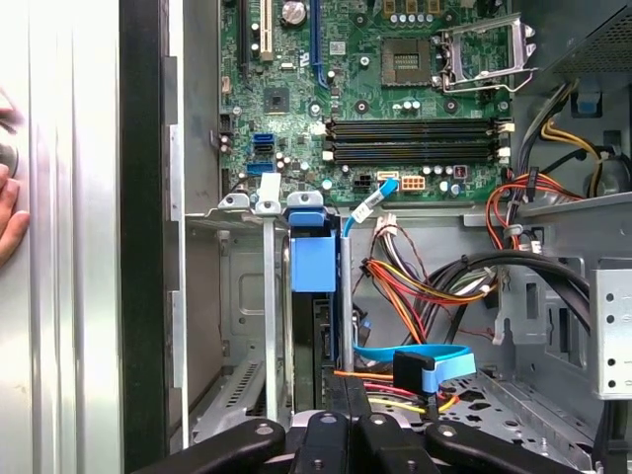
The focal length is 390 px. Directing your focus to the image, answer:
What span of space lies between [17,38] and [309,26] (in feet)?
0.864

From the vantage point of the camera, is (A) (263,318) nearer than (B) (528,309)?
No

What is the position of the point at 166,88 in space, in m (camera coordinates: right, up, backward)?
(-0.069, 0.071, -0.178)

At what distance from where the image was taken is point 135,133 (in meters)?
0.174

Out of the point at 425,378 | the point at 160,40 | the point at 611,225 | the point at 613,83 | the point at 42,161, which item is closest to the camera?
the point at 425,378

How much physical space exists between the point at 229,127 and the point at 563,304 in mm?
316

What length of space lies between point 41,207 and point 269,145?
0.712 ft

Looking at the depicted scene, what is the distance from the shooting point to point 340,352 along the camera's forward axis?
0.200m

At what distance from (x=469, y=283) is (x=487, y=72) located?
172 millimetres

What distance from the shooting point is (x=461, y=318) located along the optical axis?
0.337 metres

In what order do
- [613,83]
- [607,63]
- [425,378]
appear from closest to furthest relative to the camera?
[425,378]
[607,63]
[613,83]

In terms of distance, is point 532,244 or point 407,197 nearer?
point 532,244

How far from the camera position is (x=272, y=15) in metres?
0.330

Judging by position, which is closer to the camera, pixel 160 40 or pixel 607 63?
pixel 160 40

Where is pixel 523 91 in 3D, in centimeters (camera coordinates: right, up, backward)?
(17.7, 12.8, -32.9)

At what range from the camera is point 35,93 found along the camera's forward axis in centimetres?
34.9

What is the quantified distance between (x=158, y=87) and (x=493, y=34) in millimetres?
289

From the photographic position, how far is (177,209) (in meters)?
0.180

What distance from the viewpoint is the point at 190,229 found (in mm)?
258

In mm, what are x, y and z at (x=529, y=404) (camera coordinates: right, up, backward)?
(154, -117, -278)

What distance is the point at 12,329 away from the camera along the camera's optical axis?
1.149 ft

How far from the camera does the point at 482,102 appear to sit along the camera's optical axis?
327 mm

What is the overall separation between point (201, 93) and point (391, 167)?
16.1cm
